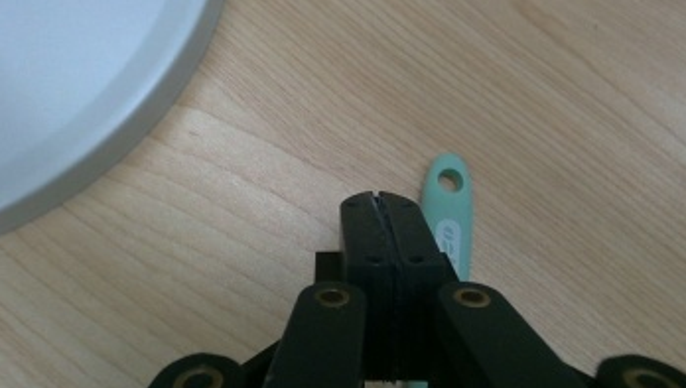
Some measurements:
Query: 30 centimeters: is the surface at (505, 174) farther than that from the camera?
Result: No
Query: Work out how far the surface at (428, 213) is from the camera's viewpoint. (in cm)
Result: Maybe 12.2 centimeters.
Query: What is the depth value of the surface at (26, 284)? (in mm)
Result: Its depth is about 111 millimeters.
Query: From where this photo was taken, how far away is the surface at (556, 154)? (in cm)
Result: Estimated at 13.4 centimeters.
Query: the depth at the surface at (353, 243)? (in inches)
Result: 3.4 inches from the camera.
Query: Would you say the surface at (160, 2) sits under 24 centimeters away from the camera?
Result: Yes
